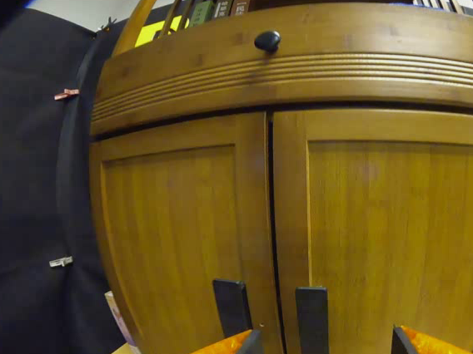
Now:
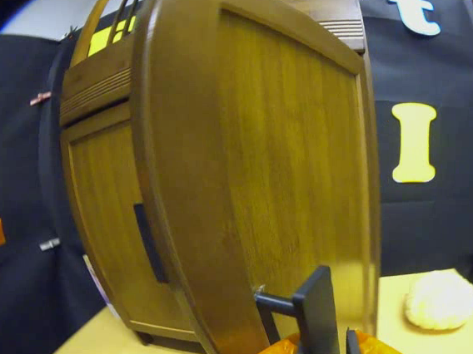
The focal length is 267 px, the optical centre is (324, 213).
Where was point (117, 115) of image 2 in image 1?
[182, 139]
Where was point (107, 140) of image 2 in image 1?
[162, 170]
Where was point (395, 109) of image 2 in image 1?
hidden
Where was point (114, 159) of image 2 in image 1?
[174, 203]
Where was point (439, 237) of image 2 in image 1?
out of view
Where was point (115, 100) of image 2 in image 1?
[178, 114]
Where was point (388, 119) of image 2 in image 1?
hidden
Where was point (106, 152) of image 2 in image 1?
[159, 190]
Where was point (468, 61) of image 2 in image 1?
out of view
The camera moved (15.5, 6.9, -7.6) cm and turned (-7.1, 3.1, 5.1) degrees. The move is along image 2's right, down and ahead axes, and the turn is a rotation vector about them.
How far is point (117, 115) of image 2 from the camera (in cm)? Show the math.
Same point in image 1: (182, 139)
Lens distortion: too large to triangulate
Depth by eye ≈ 29.4 cm
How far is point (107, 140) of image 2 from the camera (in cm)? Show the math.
Same point in image 1: (162, 170)
Lens distortion: too large to triangulate
Depth by eye ≈ 30.7 cm
